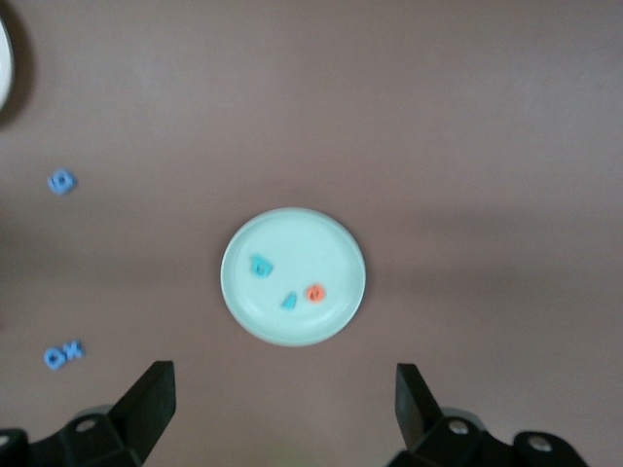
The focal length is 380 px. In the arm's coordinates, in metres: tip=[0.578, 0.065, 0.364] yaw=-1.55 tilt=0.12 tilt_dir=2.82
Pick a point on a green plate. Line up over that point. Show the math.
Green plate: at (293, 268)
Going straight down, the gripper lands at: (314, 219)
Error right in the picture ≈ -0.031 m
Error up in the picture ≈ -0.073 m
Picture right, in the arm's axes = (cos(yaw), sin(yaw)) = (cos(-1.55), sin(-1.55)) = (0.021, -1.000)
Picture up, in the arm's axes = (-sin(yaw), cos(yaw)) = (1.000, 0.021)
Move = error right * picture right + error up * picture up = -0.031 * (0.021, -1.000) + (-0.073) * (1.000, 0.021) = (-0.074, 0.029) m
Target = tip + move = (0.578, 0.065) + (-0.074, 0.029) = (0.504, 0.094) m
Distance to move = sqrt((-0.074)^2 + 0.029^2) = 0.079 m
Lined up before moving (within 0.02 m)? 0.079 >= 0.02, so no
